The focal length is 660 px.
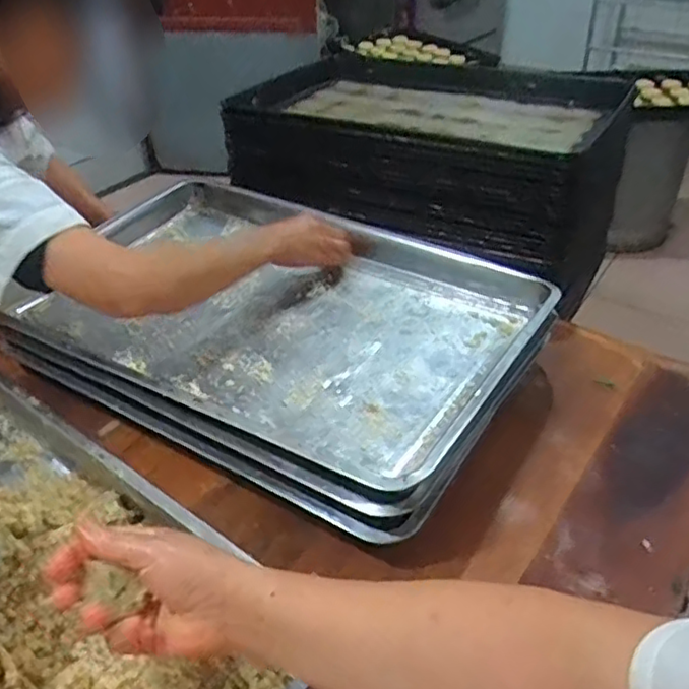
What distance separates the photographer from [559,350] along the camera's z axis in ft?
2.66

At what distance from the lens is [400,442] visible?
0.63 meters

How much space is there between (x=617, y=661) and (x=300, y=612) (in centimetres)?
17.9

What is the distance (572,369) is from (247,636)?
1.733 ft

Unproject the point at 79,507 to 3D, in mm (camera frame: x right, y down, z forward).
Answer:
(-257, 158, 641)

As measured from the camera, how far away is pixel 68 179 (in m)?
1.08

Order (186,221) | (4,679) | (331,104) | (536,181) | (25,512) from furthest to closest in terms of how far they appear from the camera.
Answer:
(331,104) > (186,221) > (536,181) > (25,512) > (4,679)

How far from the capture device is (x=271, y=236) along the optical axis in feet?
2.64

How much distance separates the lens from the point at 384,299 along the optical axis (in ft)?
2.78

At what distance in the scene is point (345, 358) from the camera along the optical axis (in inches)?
28.97

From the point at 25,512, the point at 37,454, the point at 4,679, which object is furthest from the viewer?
the point at 37,454

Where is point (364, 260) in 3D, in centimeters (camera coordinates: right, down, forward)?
(2.7, -11.3, 89.2)

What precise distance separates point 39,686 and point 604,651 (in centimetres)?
39.7

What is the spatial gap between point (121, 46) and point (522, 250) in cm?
214.0

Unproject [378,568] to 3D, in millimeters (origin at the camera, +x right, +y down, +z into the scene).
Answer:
(31, 206, 605)

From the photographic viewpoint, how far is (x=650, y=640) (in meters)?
0.32

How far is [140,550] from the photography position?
424 mm

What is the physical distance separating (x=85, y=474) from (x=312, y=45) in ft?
7.46

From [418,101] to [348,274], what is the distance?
0.54 metres

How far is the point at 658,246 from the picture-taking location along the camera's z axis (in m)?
2.16

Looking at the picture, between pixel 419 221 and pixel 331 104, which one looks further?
pixel 331 104

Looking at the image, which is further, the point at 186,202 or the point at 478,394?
the point at 186,202

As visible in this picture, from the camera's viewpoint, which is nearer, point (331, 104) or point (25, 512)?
point (25, 512)
